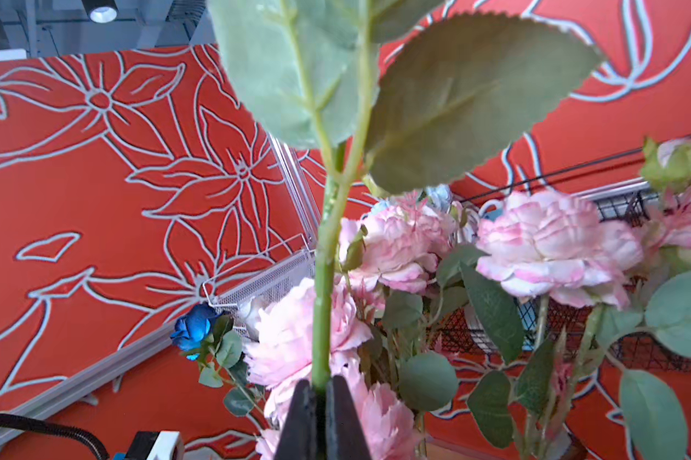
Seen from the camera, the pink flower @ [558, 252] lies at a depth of 18.2 centimetres.
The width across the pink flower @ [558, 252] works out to 4.9 centimetres.
